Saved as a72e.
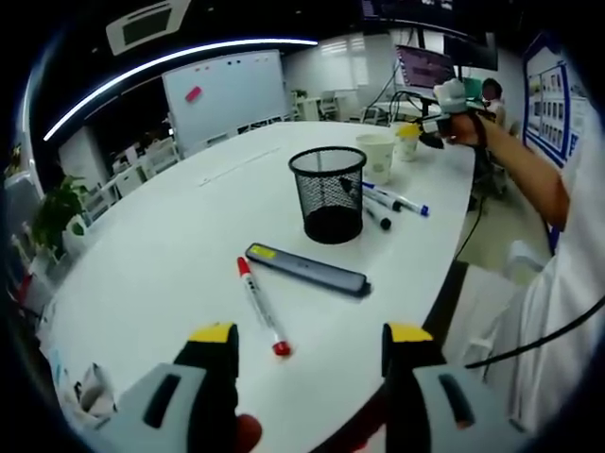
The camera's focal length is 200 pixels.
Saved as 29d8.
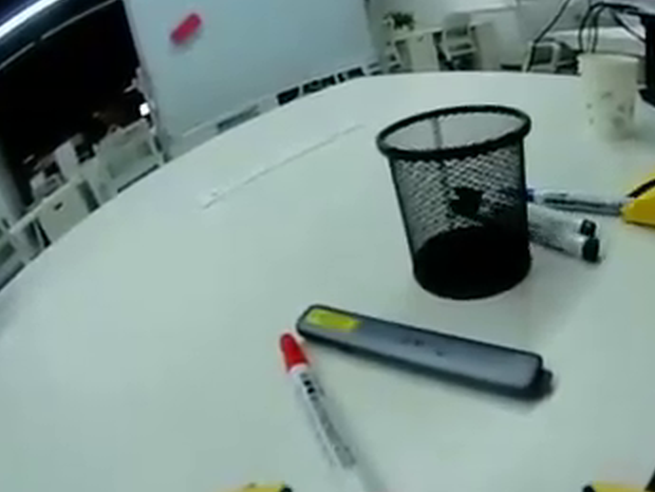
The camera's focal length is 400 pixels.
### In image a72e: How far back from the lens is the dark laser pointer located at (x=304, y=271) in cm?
20.6 cm.

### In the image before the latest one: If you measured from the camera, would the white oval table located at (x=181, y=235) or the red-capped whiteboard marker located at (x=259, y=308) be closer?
The red-capped whiteboard marker.

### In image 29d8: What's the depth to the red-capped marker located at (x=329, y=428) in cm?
17.3 cm.

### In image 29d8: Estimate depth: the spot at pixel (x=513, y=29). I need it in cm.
392.4 cm.

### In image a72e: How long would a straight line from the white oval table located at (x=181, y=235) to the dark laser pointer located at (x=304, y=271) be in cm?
26.5 cm.

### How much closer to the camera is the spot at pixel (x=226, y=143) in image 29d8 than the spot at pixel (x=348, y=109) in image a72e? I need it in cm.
335.3 cm.

